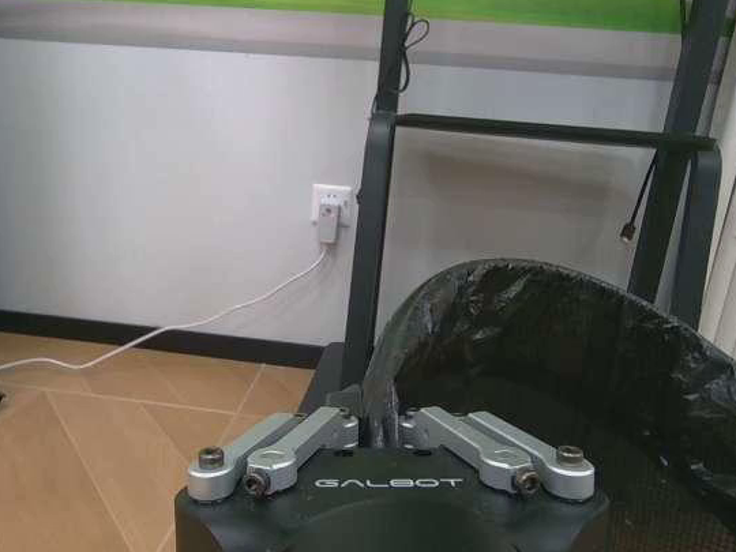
Query: Report the depth value at the wall socket seen at [331, 207].
Result: About 113.7cm
Query: Can you tell me which is farther away, the point at [121, 417] or the point at [34, 121]?
Result: The point at [34, 121]
Query: how far away is the point at [289, 280] from the camera in this shot
Result: About 121.7cm
Query: What's the range from the camera to the point at [470, 56]?
Result: About 107.1cm
Query: Report the depth value at the point at [188, 378].
Result: About 116.3cm
